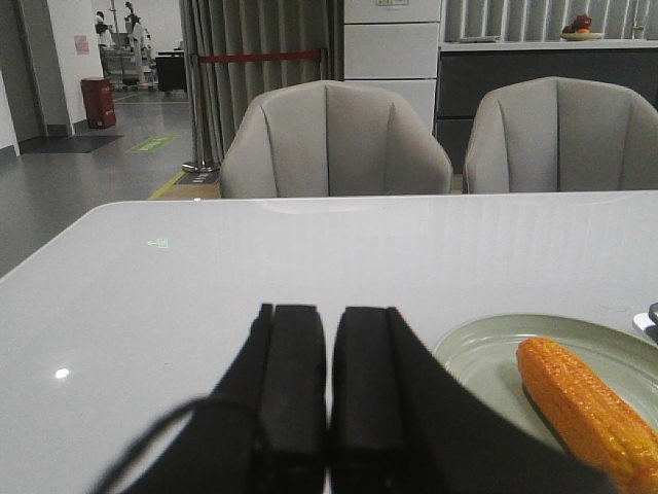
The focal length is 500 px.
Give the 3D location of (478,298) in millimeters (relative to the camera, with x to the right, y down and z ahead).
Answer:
(160, 81, 544)

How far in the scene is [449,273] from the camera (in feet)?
1.979

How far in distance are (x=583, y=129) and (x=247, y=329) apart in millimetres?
992

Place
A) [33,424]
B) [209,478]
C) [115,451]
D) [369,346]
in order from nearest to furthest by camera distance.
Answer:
[209,478], [369,346], [115,451], [33,424]

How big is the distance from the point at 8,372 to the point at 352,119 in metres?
0.871

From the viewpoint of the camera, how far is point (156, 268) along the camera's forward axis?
2.089ft

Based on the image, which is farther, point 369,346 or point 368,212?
point 368,212

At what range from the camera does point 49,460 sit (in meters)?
0.347

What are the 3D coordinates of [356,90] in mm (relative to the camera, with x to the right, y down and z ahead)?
(62, -313, 1180)

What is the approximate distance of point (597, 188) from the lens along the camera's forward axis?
1163mm

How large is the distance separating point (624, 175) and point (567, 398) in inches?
38.69

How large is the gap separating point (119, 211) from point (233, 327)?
1.402 ft

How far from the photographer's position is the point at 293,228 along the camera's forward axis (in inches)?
29.93

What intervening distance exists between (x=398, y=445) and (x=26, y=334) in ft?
1.733

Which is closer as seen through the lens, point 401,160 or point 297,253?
point 297,253

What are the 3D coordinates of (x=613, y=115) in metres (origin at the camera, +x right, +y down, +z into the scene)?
(0.637, -0.243, 1.143)

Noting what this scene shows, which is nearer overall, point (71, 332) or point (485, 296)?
point (71, 332)

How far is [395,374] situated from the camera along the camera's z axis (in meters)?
0.088

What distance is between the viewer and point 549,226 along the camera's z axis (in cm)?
74.0

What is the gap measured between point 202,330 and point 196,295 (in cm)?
7.7

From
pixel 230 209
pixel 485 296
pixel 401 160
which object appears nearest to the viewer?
pixel 485 296

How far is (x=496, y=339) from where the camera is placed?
1.440 ft

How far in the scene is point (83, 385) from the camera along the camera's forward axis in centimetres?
42.4
